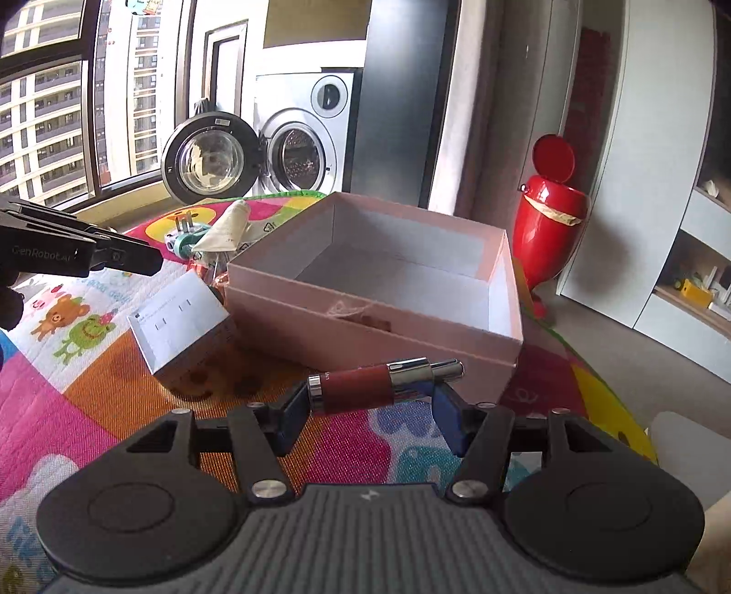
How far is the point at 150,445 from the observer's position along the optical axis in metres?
0.066

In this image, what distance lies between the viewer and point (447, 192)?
1137mm

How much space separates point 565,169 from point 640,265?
0.593 metres

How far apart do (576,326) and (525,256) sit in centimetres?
46.7

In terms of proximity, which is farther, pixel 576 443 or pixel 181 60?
pixel 181 60

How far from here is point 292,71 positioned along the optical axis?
48.07 inches

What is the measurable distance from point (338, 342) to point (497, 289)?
172 millimetres

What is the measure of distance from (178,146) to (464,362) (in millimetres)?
1619

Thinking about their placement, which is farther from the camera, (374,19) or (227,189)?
(227,189)

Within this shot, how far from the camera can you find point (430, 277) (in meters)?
0.363

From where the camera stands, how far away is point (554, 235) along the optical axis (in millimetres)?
996

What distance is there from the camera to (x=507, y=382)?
19.3 centimetres

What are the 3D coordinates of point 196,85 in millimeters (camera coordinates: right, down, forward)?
(-1095, -1398, 1596)

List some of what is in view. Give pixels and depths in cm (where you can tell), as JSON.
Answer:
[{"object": "red tube", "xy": [366, 386], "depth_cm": 12.8}, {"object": "open pink box", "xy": [375, 293]}]

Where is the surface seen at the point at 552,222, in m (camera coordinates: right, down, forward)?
(0.593, -0.278, 0.976)

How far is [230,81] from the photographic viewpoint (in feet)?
4.875

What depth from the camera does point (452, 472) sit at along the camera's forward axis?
0.585 ft
